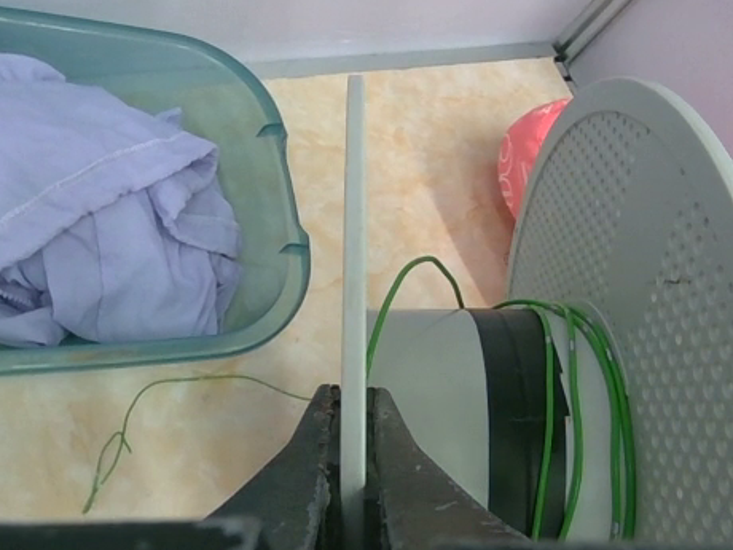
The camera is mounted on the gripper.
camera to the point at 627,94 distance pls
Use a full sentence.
The z-distance from the camera to the point at 627,94 is 154 mm.
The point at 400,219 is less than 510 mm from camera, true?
Nope
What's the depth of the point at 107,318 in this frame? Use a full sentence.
Looking through the camera, the point at 107,318 is about 443 mm away.
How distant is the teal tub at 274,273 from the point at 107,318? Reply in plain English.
Straight-line distance, the point at 107,318 to the teal tub at 274,273: 115 mm.
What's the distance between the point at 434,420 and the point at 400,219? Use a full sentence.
In the real scene, the point at 434,420 and the point at 400,219 are separated by 498 mm, point to point.
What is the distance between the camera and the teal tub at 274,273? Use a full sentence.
The picture puts the teal tub at 274,273 at a depth of 483 mm.
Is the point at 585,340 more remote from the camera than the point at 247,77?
Nope
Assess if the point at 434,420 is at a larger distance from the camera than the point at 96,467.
Nope
